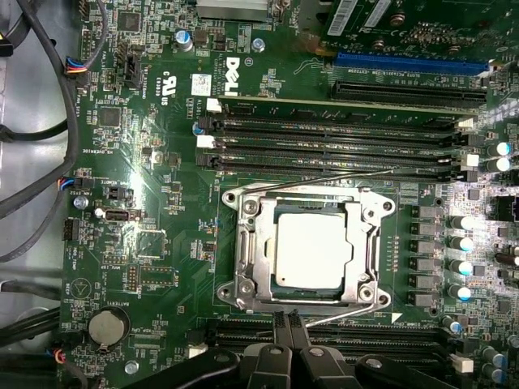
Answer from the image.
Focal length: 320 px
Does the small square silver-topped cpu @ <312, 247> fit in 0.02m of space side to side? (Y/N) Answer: N.
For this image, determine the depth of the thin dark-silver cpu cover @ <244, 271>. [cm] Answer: About 19cm.
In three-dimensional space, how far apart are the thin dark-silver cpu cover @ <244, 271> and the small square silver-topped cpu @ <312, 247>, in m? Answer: About 0.04m.
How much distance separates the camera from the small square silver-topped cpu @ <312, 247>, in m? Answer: About 0.18m.
